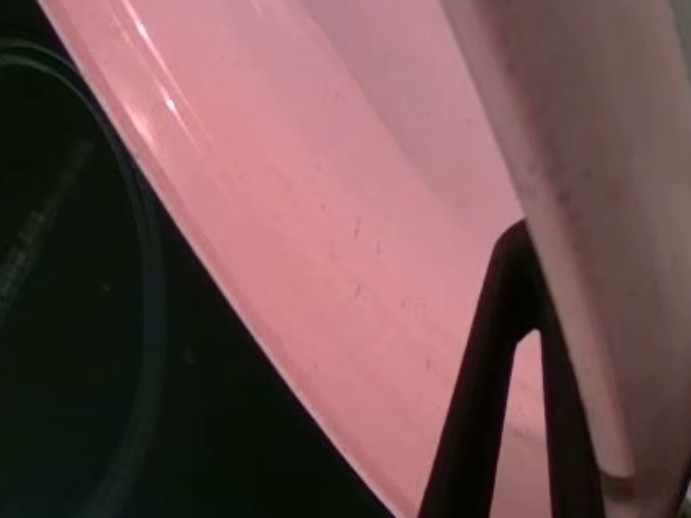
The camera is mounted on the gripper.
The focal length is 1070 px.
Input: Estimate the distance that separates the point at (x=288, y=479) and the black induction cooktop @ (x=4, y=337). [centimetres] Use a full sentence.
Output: Measured point to point, the point at (x=288, y=479) and the black induction cooktop @ (x=4, y=337) are 14.4 centimetres apart.
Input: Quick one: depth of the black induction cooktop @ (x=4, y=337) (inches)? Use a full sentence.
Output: The depth of the black induction cooktop @ (x=4, y=337) is 16.0 inches.
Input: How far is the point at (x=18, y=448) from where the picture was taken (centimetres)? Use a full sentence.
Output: The depth of the point at (x=18, y=448) is 40.5 centimetres.
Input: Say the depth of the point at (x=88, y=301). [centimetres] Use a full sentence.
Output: The depth of the point at (x=88, y=301) is 37.0 centimetres.
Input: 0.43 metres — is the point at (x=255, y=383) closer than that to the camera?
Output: Yes
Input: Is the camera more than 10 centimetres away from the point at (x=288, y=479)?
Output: Yes
